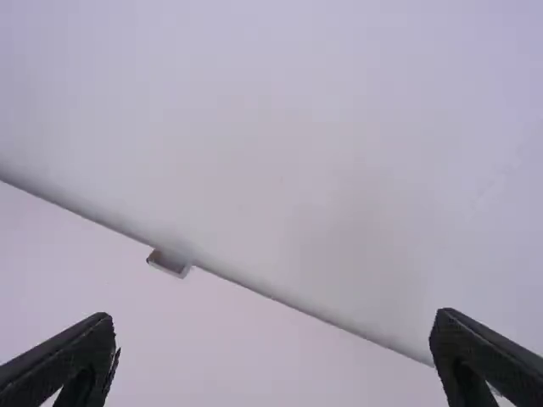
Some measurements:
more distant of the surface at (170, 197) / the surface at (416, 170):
The surface at (170, 197)
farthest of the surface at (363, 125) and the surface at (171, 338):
The surface at (171, 338)
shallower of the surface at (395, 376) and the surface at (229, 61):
The surface at (229, 61)
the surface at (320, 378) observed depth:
45 centimeters
